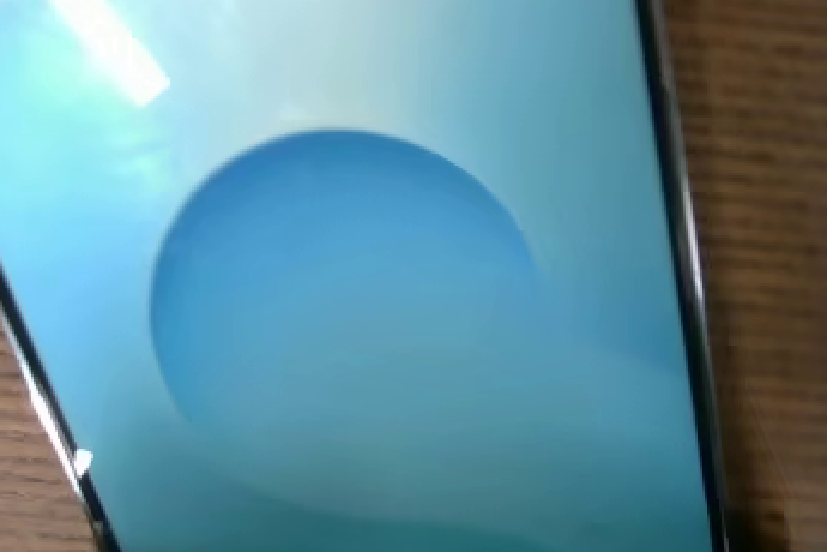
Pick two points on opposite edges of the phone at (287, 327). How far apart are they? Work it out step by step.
Physical size ≈ 7.7 cm
Opposite edges: (23, 358), (699, 279)
Size in the image = sqrt((699 - 23)^2 + (358 - 279)^2) = 681 px
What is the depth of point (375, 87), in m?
0.077
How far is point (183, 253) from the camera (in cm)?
8.3
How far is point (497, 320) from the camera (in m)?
0.084
